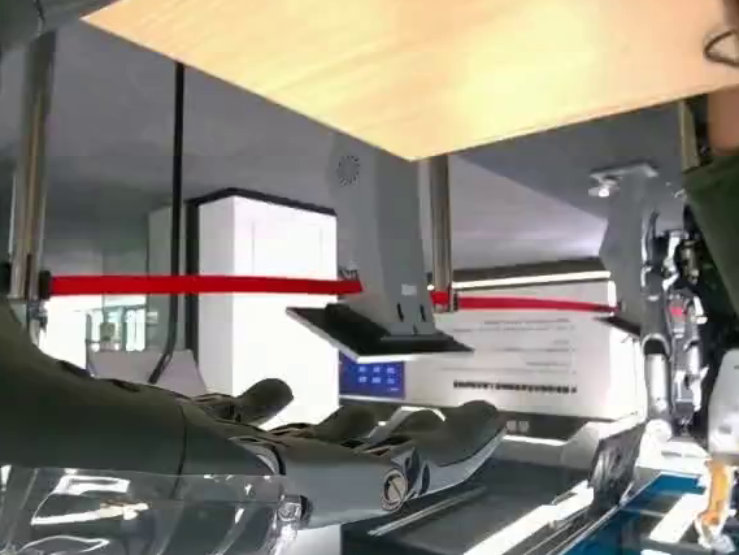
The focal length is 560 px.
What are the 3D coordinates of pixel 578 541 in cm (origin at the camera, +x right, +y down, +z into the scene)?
(155.2, 196.0, 412.9)

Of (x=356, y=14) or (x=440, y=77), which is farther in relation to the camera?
(x=440, y=77)

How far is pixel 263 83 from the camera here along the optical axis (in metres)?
0.505

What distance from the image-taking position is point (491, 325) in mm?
6703

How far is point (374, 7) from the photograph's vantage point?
1.289 ft

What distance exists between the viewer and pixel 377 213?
1.520 m

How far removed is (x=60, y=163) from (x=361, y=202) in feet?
6.785

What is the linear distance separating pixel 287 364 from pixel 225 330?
1.546ft

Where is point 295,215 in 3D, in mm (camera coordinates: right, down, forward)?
(-492, -413, 3728)

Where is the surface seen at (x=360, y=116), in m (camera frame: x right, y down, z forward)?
(-0.010, -0.168, 0.589)

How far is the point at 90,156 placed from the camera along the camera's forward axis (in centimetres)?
281.4

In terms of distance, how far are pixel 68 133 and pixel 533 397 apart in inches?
219.87

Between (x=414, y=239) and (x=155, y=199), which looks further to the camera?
(x=155, y=199)

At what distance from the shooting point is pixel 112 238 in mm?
3801

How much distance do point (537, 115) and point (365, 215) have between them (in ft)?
3.217

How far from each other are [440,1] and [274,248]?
3.287m

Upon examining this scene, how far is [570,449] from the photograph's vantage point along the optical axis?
19.897 ft

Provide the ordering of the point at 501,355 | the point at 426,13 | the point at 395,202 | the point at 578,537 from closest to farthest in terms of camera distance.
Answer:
the point at 426,13 < the point at 395,202 < the point at 578,537 < the point at 501,355

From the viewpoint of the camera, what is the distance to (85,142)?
2.630m

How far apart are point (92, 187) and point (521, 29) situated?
3.305 meters

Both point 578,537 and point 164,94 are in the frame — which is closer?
point 164,94

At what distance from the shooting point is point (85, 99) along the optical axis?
2.241 meters

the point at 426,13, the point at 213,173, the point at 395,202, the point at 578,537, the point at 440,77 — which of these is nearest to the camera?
the point at 426,13
